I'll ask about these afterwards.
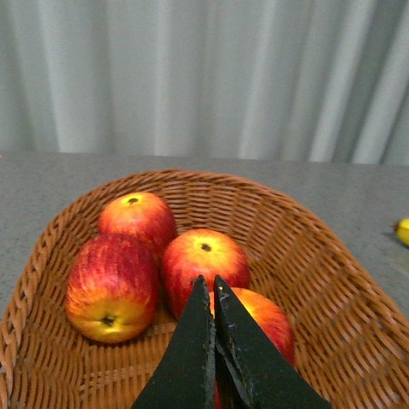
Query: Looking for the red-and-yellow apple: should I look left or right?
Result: left
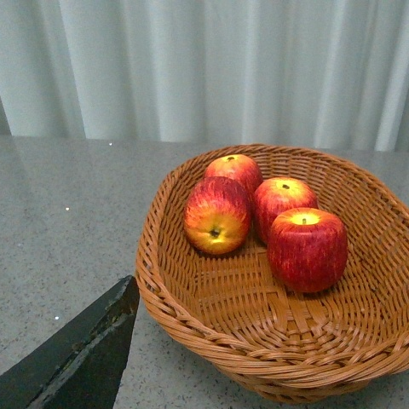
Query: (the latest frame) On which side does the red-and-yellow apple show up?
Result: right
